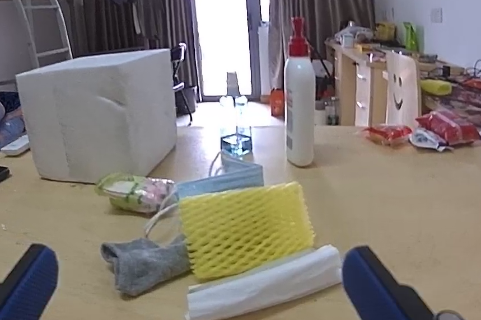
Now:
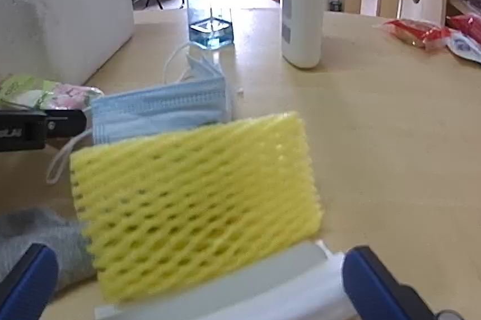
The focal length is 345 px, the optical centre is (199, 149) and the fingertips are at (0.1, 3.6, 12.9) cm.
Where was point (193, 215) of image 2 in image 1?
[246, 232]
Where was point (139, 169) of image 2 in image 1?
[218, 206]
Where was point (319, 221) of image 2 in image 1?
[313, 240]
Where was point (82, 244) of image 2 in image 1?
[180, 252]
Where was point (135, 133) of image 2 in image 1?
[213, 192]
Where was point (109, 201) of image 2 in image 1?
[202, 222]
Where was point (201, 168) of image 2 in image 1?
[250, 207]
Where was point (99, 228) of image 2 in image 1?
[196, 236]
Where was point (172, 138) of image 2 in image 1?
[234, 192]
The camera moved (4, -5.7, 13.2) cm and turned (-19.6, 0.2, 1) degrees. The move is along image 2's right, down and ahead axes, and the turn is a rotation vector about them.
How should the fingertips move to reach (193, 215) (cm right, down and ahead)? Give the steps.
Same point in image 1: (246, 232)
Lens distortion: small
With the camera's turn undone = (246, 232) rotated by (19.6, -0.2, -1) degrees = (244, 111)
Parallax in y = 111 − 215 = -104 px
Pixels from centre = 111 − 149 = -38 px
Depth = (focal length × move down − pixels from centre × move ahead) ÷ parallax = (345 × (-5.7) − (-38) × 13.2) ÷ (-104) = (-1966.5 − (-501.6)) ÷ (-104) = -1464.9 ÷ (-104) = 14.1 cm
Right of the camera = (x − centre x) × depth ÷ focal length = (193 − 199) × 14.1 ÷ 345 = -0.2 cm
Down from the camera = (y − centre y) × depth ÷ focal length = (215 − 149) × 14.1 ÷ 345 = 2.7 cm
Offset = (right, down, depth) − fingertips = (-0.2, 2.7, 14.1) − (0.1, 3.6, 12.9) = (-0.3, -0.9, 1.2) cm
Would the fingertips close on that exact spot? maybe
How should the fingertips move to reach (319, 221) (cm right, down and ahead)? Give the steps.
Same point in image 1: (313, 240)
Lens distortion: small
With the camera's turn undone = (313, 240) rotated by (19.6, -0.2, -1) degrees = (309, 118)
Parallax in y = 118 − 221 = -103 px
Pixels from centre = 118 − 149 = -31 px
Depth = (focal length × move down − pixels from centre × move ahead) ÷ parallax = (345 × (-5.7) − (-31) × 13.2) ÷ (-103) = (-1966.5 − (-409.2)) ÷ (-103) = -1557.3 ÷ (-103) = 15.1 cm
Right of the camera ≈ 5.6 cm
Down from the camera ≈ 3.4 cm
Offset = (right, down, depth) − fingertips = (5.6, 3.4, 15.1) − (0.1, 3.6, 12.9) = (5.5, -0.2, 2.2) cm
Would the fingertips close on that exact spot? no
